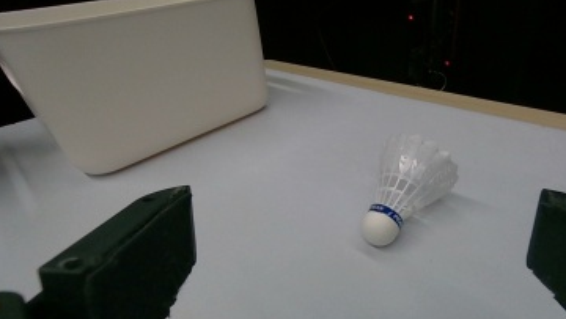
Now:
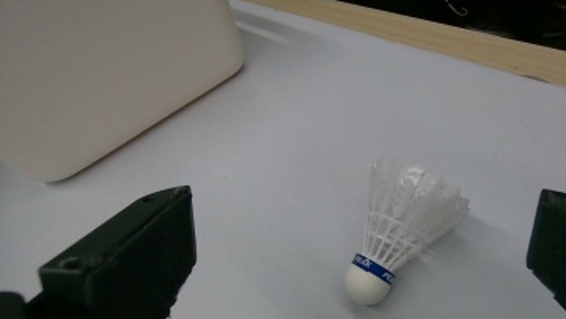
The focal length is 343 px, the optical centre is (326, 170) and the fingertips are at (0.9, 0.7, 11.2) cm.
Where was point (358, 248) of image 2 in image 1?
[372, 203]
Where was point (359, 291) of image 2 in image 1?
[374, 231]
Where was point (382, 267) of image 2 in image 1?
[393, 211]
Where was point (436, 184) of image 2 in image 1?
[432, 148]
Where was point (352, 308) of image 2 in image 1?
[366, 251]
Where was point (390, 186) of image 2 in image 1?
[397, 152]
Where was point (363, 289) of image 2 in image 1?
[378, 229]
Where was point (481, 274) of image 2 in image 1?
[471, 229]
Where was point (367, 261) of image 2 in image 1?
[380, 207]
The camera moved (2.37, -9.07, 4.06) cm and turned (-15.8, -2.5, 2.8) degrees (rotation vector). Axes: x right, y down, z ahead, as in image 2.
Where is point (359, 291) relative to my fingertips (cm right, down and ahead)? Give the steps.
In image 1: (374, 231)
Lens distortion: small
With the camera's turn undone = (374, 231) rotated by (15.8, 2.5, -2.8) degrees = (390, 133)
Shift in y = 133 − 291 = -158 px
Pixels from centre = 133 − 170 = -37 px
Depth = (focal length × move down − pixels from centre × move ahead) / shift = (343 × (-9.07) − (-37) × 4.06) / (-158) = (-3111.01 − (-150.22)) / (-158) = -2960.79 / (-158) = 18.7 cm
Right of the camera = (x − centre x) × depth / focal length = (359 − 326) × 18.7 / 343 = 1.8 cm
Down from the camera = (y − centre y) × depth / focal length = (291 − 170) × 18.7 / 343 = 6.6 cm
From the fingertips = (right, down, depth) − fingertips = (1.8, 6.6, 18.7) − (0.9, 0.7, 11.2) = (0.9, 5.9, 7.5) cm
Between the fingers? no
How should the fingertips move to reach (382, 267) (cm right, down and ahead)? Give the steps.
In image 1: (393, 211)
Lens distortion: small
With the camera's turn undone = (393, 211) rotated by (15.8, 2.5, -2.8) degrees = (409, 112)
Shift in y = 112 − 267 = -155 px
Pixels from centre = 112 − 170 = -58 px
Depth = (focal length × move down − pixels from centre × move ahead) / shift = (343 × (-9.07) − (-58) × 4.06) / (-155) = (-3111.01 − (-235.48)) / (-155) = -2875.53 / (-155) = 18.6 cm
Right of the camera = (x − centre x) × depth / focal length = (382 − 326) × 18.6 / 343 = 3.0 cm
Down from the camera = (y − centre y) × depth / focal length = (267 − 170) × 18.6 / 343 = 5.3 cm
From the fingertips = (right, down, depth) − fingertips = (3.0, 5.3, 18.6) − (0.9, 0.7, 11.2) = (2.1, 4.6, 7.4) cm
Between the fingers? no
